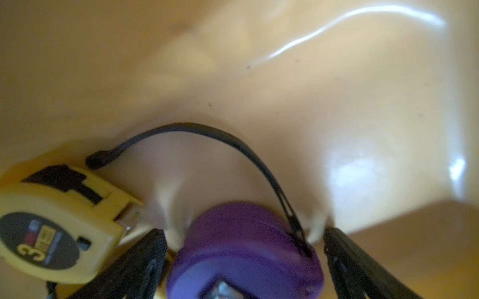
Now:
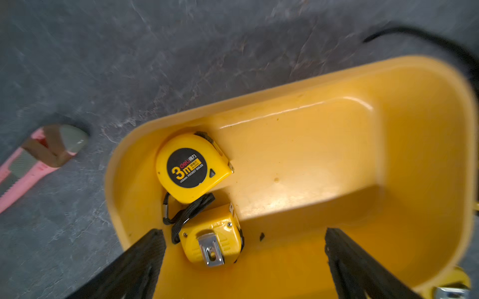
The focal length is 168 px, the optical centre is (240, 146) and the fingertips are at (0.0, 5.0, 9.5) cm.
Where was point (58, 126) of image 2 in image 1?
out of view
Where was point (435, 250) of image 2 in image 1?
out of view
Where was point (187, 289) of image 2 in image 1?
out of view
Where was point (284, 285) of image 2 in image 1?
out of view
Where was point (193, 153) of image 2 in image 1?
[31, 218]
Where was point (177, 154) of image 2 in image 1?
[7, 225]
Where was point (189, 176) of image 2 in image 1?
[52, 253]
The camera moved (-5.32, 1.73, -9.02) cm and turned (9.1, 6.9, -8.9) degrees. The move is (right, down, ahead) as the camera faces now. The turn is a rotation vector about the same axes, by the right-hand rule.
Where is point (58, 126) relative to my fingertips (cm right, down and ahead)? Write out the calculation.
Same point in image 1: out of view, so can't triangulate
Estimated depth: about 15.2 cm
Right of the camera: about -16.6 cm
Down from the camera: about -1.7 cm
Offset = (right, down, depth) - fingertips = (-16.6, -1.7, 15.2) - (0.0, 5.0, 9.5) = (-16.6, -6.7, 5.7) cm
Between the fingers? no
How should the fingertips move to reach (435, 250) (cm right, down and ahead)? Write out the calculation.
Same point in image 1: out of view, so can't triangulate
Estimated depth: about 13.6 cm
Right of the camera: about 16.0 cm
Down from the camera: about 7.9 cm
Offset = (right, down, depth) - fingertips = (16.0, 7.9, 13.6) - (0.0, 5.0, 9.5) = (16.0, 2.9, 4.1) cm
Between the fingers? no
